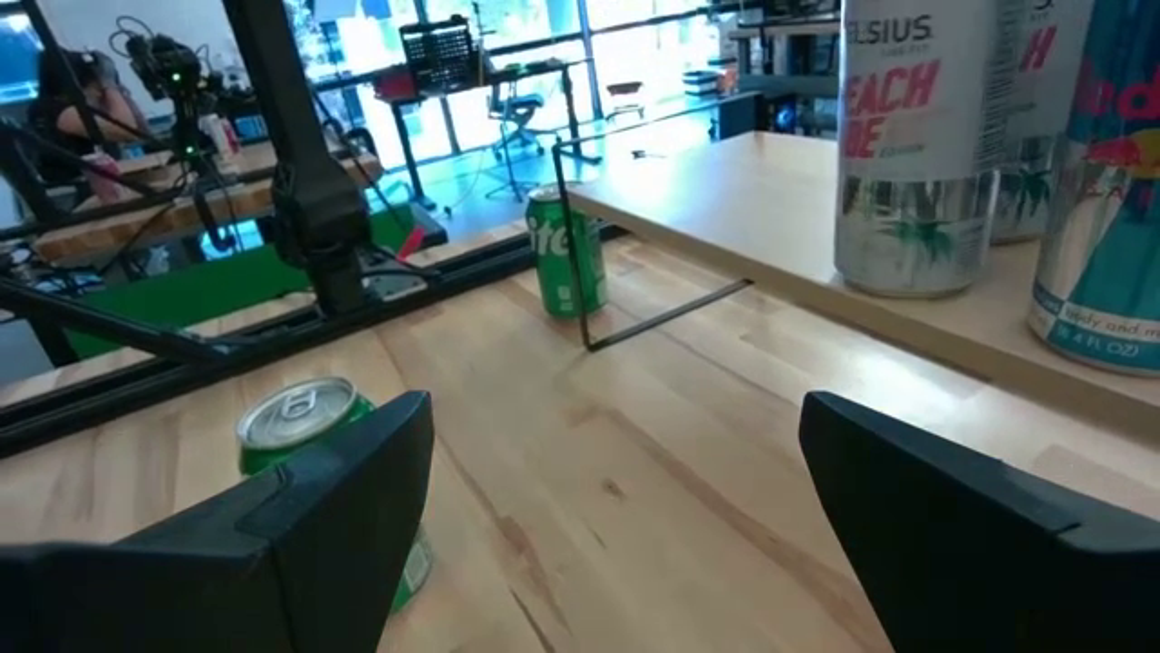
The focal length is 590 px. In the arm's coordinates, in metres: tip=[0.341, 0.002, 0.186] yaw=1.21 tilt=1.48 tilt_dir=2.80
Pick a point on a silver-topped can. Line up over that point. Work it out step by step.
Silver-topped can: pixel (1053, 33)
Going straight down, the gripper lands: below the picture
Offset right in the picture: about 0.162 m
Offset up in the picture: about 0.132 m
Picture right, in the arm's axes = (cos(yaw), sin(yaw)) = (cos(1.21), sin(1.21)) = (0.353, 0.936)
Picture up, in the arm's axes = (-sin(yaw), cos(yaw)) = (-0.936, 0.353)
Move = offset right * picture right + offset up * picture up = 0.162 * (0.353, 0.936) + 0.132 * (-0.936, 0.353) = (-0.066, 0.198) m
Target = tip + move = (0.341, 0.002) + (-0.066, 0.198) = (0.275, 0.200) m
Distance to move = sqrt((-0.066)^2 + 0.198^2) = 0.209 m
Lined up before moving (within 0.02 m)? 0.209 >= 0.02, so no
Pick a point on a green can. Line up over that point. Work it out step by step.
Green can: pixel (296, 418)
Going straight down, the gripper lands: below the picture
Offset right in the picture: about -0.154 m
Offset up in the picture: about 0.133 m
Picture right, in the arm's axes = (cos(yaw), sin(yaw)) = (cos(1.21), sin(1.21)) = (0.353, 0.936)
Picture up, in the arm's axes = (-sin(yaw), cos(yaw)) = (-0.936, 0.353)
Move = offset right * picture right + offset up * picture up = -0.154 * (0.353, 0.936) + 0.133 * (-0.936, 0.353) = (-0.179, -0.097) m
Target = tip + move = (0.341, 0.002) + (-0.179, -0.097) = (0.162, -0.095) m
Distance to move = sqrt((-0.179)^2 + (-0.097)^2) = 0.204 m
Lined up before moving (within 0.02 m)? 0.204 >= 0.02, so no
